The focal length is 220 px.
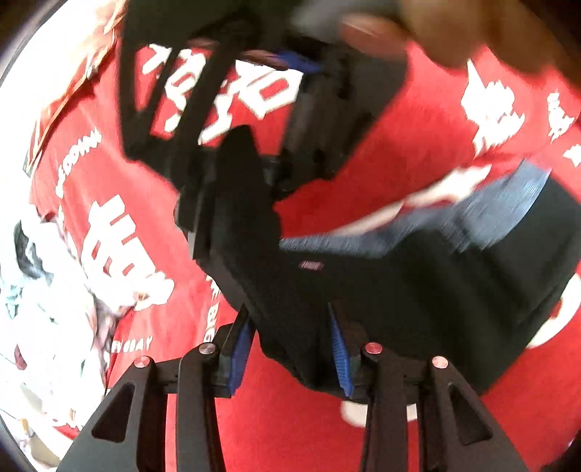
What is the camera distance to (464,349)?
99mm

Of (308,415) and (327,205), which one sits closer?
(308,415)

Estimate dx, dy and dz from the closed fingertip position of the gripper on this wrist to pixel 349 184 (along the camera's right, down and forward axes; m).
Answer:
(0.083, -0.126, 0.178)

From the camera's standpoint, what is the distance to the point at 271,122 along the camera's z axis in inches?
10.76

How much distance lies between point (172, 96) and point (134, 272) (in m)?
0.409

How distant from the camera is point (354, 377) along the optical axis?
0.062 m

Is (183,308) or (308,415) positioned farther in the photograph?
(183,308)

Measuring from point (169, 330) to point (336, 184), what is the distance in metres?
0.438

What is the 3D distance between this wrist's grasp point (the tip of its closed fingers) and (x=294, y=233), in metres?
0.245

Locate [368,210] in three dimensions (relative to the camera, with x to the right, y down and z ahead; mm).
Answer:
(117, -57, 330)

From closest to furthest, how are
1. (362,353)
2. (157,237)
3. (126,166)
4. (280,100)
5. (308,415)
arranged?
(362,353), (308,415), (280,100), (126,166), (157,237)

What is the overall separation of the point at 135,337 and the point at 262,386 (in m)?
0.410

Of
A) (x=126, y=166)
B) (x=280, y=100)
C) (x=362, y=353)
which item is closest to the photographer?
(x=362, y=353)

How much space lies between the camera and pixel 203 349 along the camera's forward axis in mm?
70

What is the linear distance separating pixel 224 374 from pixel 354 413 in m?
0.184

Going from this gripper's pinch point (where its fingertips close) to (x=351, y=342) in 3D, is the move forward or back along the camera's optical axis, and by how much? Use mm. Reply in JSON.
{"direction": "back", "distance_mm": 56}

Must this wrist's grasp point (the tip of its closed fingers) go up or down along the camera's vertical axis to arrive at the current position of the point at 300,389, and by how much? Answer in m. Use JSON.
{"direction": "down", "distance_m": 0.125}

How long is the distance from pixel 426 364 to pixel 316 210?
0.296 meters

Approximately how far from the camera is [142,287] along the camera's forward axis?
484mm

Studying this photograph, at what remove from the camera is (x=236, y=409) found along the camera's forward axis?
22.8 centimetres

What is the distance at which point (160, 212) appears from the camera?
1.254 feet

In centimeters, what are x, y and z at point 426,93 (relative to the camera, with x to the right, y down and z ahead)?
(19.3, -22.2, 22.1)

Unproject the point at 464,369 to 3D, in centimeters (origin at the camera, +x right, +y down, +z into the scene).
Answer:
(10.9, 7.7, 9.3)

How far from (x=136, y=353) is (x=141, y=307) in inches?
5.81

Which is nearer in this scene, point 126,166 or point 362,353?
point 362,353

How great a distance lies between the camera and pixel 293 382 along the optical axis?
0.225 metres

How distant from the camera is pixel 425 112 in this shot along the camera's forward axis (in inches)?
9.32
